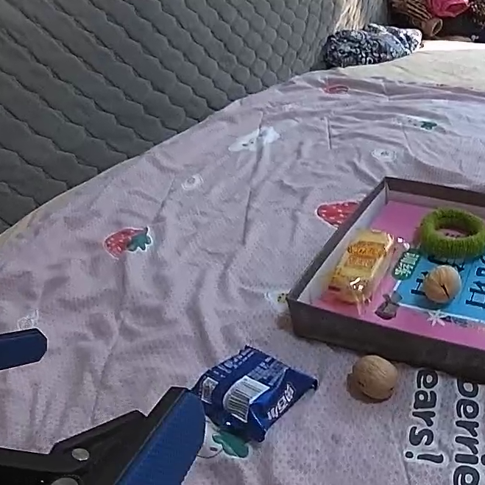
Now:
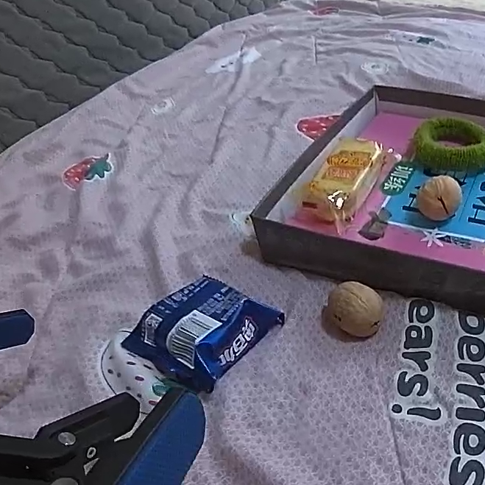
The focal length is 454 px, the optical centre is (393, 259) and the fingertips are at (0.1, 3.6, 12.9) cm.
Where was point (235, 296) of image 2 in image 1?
[277, 365]
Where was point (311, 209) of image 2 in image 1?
[335, 292]
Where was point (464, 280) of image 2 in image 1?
[462, 354]
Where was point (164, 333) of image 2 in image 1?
[221, 393]
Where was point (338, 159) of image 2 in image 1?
[357, 248]
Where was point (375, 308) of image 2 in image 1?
[391, 377]
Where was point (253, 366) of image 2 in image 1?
[294, 422]
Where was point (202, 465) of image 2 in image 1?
out of view
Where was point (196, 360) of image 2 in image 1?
[249, 416]
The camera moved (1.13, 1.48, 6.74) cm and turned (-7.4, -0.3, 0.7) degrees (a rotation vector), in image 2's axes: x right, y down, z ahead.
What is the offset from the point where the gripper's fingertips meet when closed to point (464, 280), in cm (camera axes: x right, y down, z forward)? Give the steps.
In image 1: (462, 354)
Lens distortion: too large to triangulate
Depth by eye: about 25.6 cm
Right of the camera = (x - centre x) * depth / focal length = (464 - 393) * 25.6 / 454 = 4.0 cm
Down from the camera = (y - centre y) * depth / focal length = (280 - 259) * 25.6 / 454 = 1.2 cm
Offset = (right, down, depth) - fingertips = (4.0, 1.2, 25.6) - (0.1, 3.6, 12.9) = (3.9, -2.4, 12.7) cm
Would the fingertips close on that exact spot? no
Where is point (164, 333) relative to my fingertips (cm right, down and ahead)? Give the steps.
In image 1: (221, 393)
Lens distortion: too large to triangulate
Depth by eye: about 22.3 cm
Right of the camera: about -12.5 cm
Down from the camera: about 4.0 cm
Offset = (right, down, depth) - fingertips = (-12.5, 4.0, 22.3) - (0.1, 3.6, 12.9) = (-12.6, 0.4, 9.4) cm
Would the fingertips close on that exact spot? no
